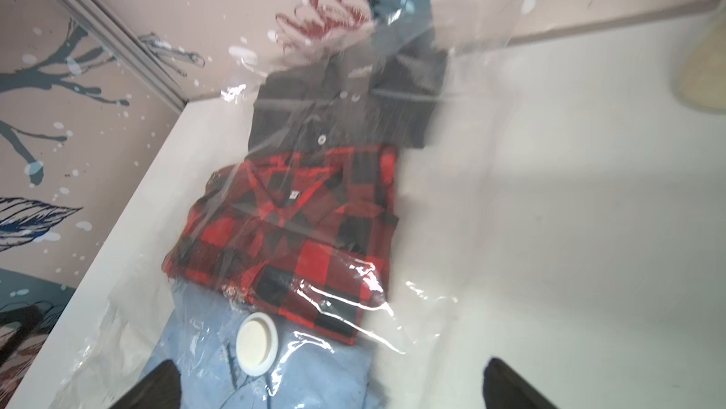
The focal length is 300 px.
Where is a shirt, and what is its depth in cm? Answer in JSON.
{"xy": [285, 241], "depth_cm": 33.6}
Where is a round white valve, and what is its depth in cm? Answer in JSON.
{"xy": [258, 333], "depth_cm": 29.2}
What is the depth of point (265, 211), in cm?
37.7
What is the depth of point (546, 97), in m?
0.318
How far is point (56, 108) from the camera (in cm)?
58.2
